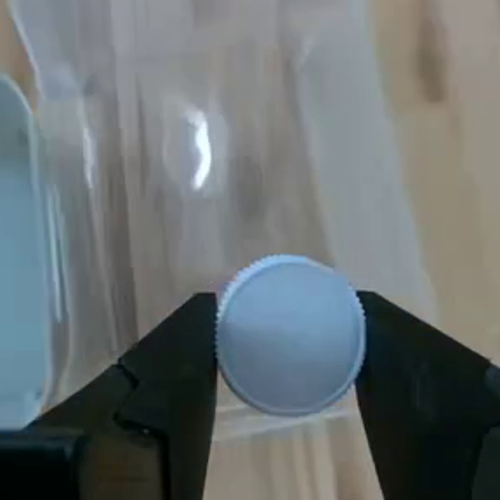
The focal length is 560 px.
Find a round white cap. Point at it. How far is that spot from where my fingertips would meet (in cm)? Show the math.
Where the fingertips would meet: at (291, 321), depth ≈ 11.0 cm
Round white cap: at (289, 334), depth ≈ 10.0 cm
Forward = object depth - fingertip depth = 10.0 - 11.0 = -1.0 cm
Right of the fingertips ≈ -0.1 cm
Down from the fingertips ≈ 0.1 cm
Distance = √(forward² + right² + down²) = √((-1.0)² + (-0.1)² + 0.1²) = 1.0 cm
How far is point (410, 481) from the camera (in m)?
0.075
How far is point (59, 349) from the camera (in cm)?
27.6
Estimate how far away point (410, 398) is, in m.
0.075
